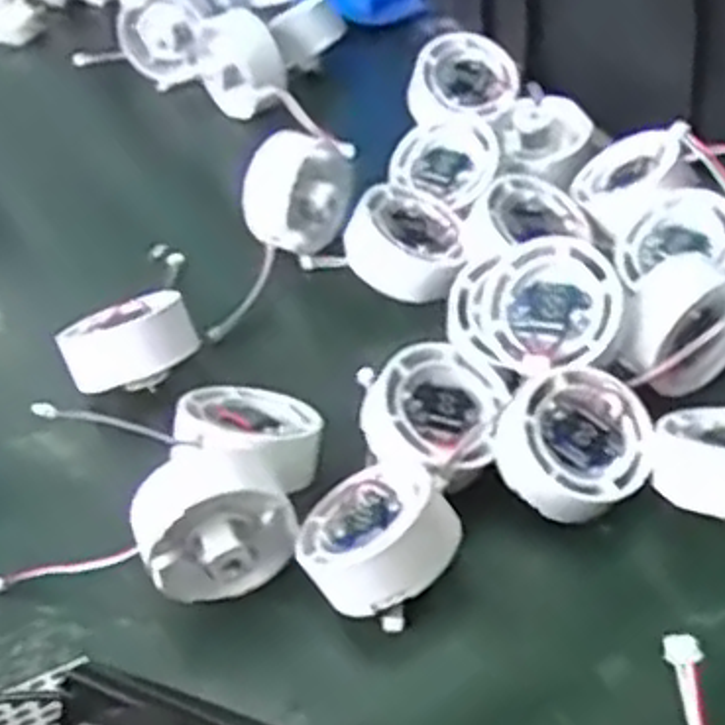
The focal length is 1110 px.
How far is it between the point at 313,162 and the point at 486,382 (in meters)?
0.160

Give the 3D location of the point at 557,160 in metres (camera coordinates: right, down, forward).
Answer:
(0.098, -0.101, 0.568)

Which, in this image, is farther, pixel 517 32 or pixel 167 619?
pixel 517 32

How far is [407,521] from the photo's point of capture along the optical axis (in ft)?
1.215

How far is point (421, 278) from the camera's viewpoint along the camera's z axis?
508mm

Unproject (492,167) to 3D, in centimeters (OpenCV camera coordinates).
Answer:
(6.4, -9.4, 55.3)

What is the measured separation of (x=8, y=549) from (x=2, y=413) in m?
0.086

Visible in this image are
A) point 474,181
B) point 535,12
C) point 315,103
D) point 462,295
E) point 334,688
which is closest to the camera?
point 334,688

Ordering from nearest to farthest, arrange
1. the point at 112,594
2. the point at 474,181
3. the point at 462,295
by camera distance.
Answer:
the point at 112,594 < the point at 462,295 < the point at 474,181

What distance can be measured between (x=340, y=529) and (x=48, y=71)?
55.2 cm

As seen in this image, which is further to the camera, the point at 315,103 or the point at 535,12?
the point at 315,103

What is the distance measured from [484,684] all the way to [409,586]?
43mm

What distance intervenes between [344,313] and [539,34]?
209mm

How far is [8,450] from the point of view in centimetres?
49.1

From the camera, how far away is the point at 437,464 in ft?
1.355

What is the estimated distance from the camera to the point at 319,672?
1.233 ft

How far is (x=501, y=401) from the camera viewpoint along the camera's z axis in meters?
0.440

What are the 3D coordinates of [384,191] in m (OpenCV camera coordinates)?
(0.011, -0.077, 0.522)

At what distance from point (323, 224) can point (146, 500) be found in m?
0.206

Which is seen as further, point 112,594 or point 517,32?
point 517,32

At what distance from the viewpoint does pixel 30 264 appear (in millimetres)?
935

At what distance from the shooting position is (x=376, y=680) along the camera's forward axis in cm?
37.2

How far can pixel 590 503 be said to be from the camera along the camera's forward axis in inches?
16.16
